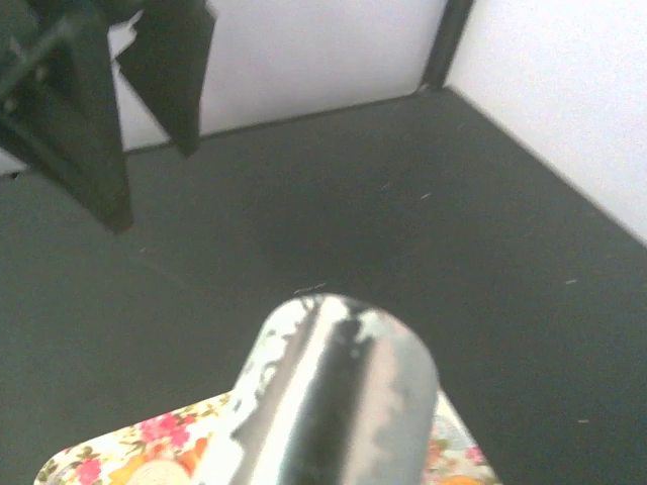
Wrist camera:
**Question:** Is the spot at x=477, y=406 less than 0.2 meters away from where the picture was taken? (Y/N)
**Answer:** N

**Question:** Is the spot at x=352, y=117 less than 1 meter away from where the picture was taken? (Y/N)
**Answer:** Y

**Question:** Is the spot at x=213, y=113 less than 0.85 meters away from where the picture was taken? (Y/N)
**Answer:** Y

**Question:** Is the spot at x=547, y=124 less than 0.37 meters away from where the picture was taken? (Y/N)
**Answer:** N

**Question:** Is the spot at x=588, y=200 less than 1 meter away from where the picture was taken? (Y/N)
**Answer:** Y

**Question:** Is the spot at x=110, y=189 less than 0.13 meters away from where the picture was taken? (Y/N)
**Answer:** N

